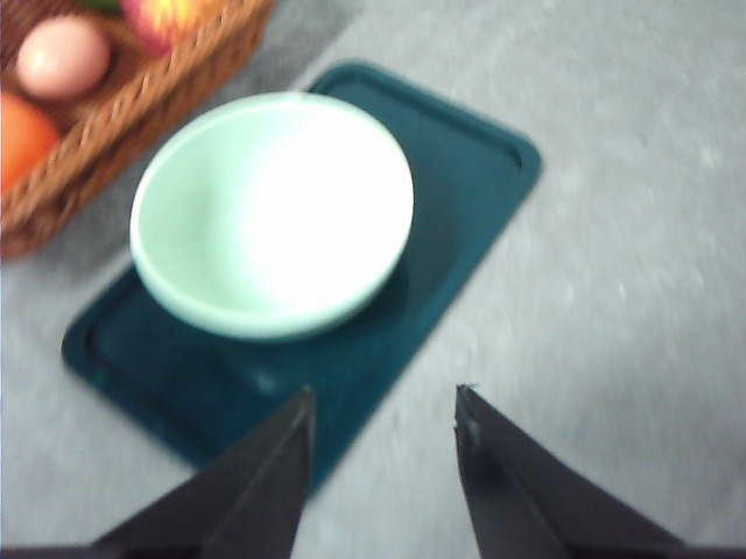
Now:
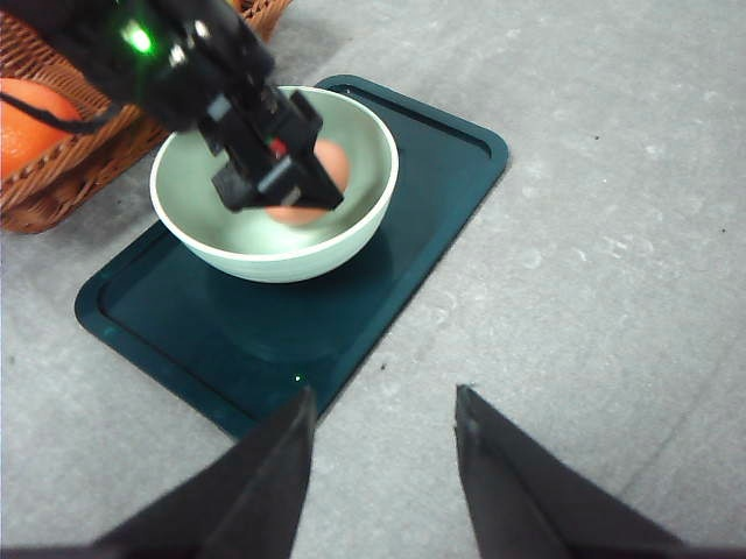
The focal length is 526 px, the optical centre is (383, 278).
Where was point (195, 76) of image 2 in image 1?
moved
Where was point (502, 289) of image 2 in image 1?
[530, 329]
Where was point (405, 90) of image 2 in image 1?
[423, 78]
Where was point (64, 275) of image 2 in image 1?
[51, 304]
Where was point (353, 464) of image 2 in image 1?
[362, 536]
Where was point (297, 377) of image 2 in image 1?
hidden
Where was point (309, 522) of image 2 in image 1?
out of view
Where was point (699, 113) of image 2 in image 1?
out of view
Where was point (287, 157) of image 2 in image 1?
moved
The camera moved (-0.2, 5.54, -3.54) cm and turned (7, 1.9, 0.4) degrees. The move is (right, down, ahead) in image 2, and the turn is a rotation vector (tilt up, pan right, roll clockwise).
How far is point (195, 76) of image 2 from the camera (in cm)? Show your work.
Same point in image 1: it moved, so can't triangulate
Depth by eye: about 20.6 cm
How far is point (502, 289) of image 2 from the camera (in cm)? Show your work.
Same point in image 1: (530, 329)
Lens distortion: small
Without the rotation = (530, 329) rotated by (-7, -1.9, -0.4) degrees = (515, 393)
Shift in y = 393 - 289 = 104 px
Pixels from centre = 393 - 278 = 115 px
Depth = (focal length * move down - pixels from centre * move ahead) / shift = (526 * 5.54 - 115 * (-3.54)) / 104 = (2914.04 - (-407.1)) / 104 = 3321.14 / 104 = 31.9 cm
